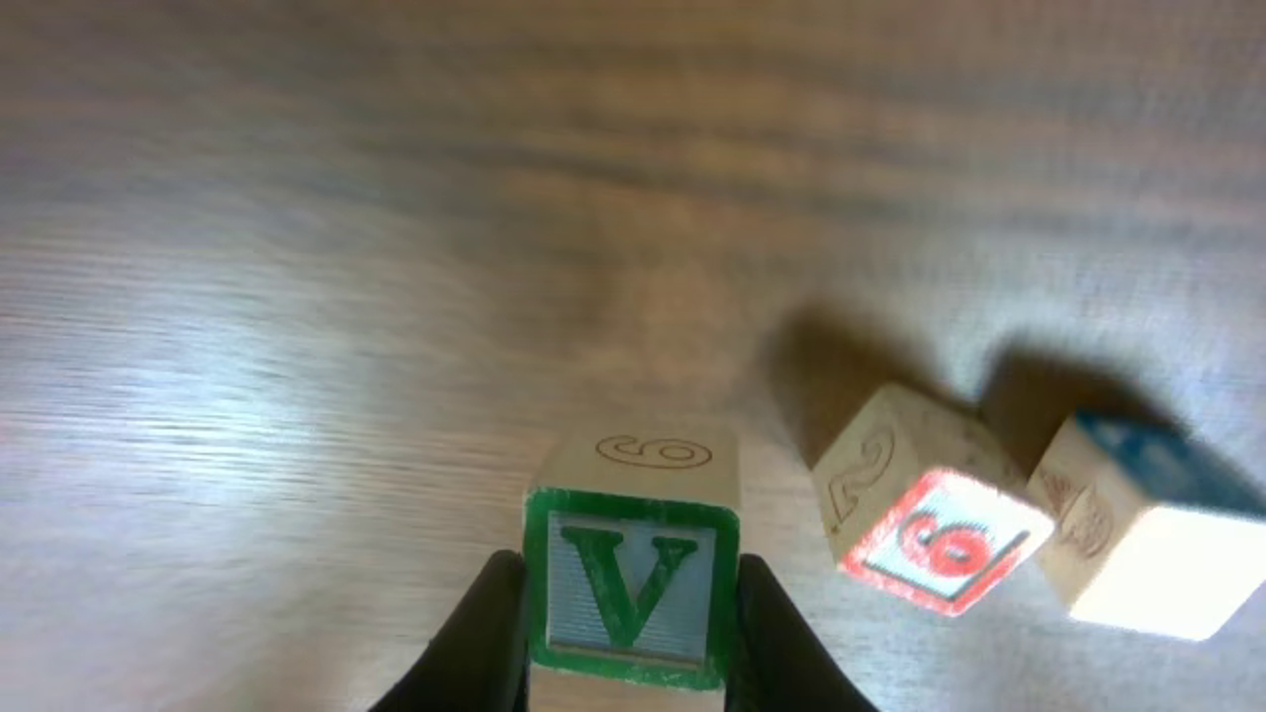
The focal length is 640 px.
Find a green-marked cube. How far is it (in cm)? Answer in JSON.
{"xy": [630, 531], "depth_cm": 8.8}
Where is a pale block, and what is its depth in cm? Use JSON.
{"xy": [934, 523], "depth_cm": 12.1}
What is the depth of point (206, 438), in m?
0.16
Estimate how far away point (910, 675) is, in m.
0.18
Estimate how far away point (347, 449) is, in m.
0.16
